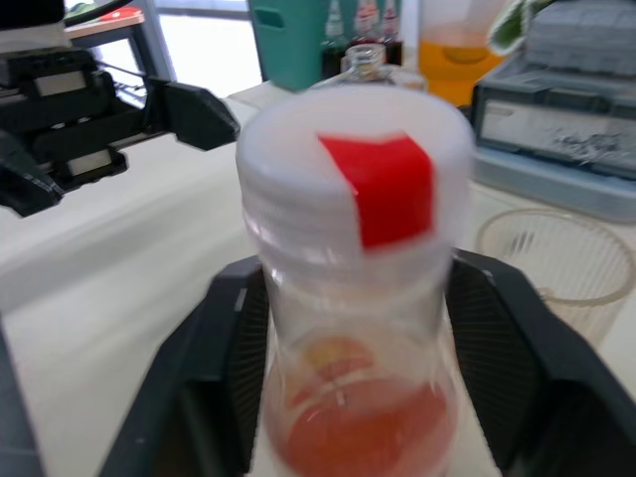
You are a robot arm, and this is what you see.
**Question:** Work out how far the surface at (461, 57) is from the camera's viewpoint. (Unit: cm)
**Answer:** 48.6 centimetres.

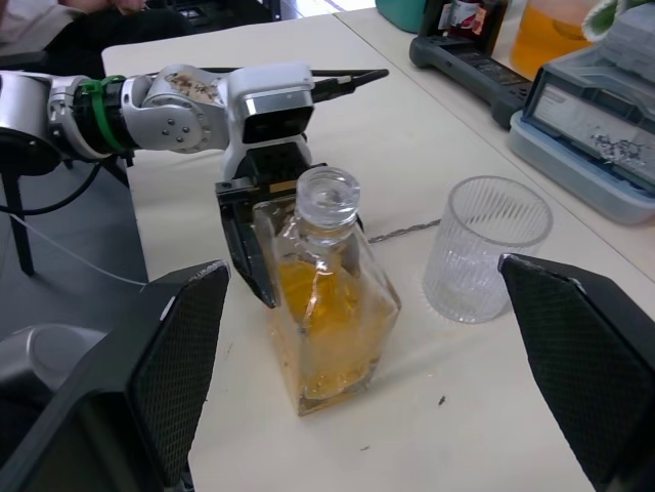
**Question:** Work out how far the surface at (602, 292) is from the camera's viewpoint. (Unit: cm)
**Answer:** 7.3 centimetres.

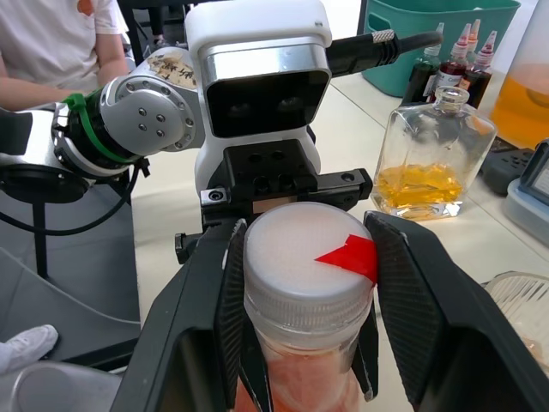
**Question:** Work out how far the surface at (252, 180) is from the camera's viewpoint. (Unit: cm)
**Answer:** 13.3 centimetres.

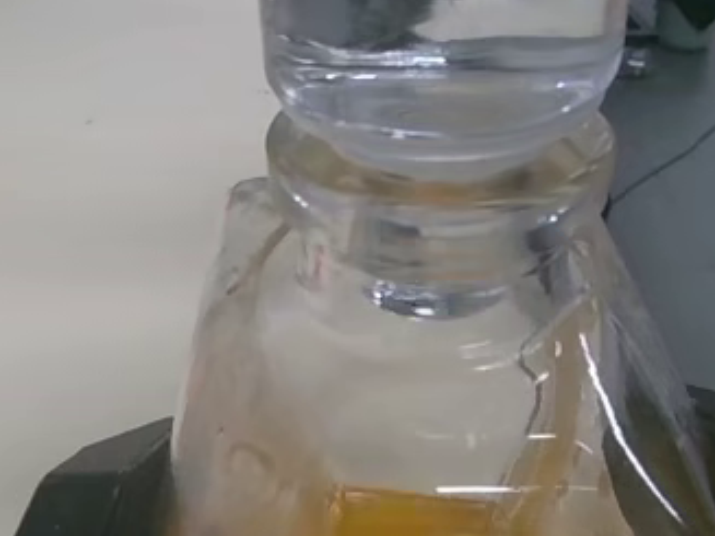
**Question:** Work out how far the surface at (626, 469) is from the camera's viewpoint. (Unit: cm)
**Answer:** 7.5 centimetres.

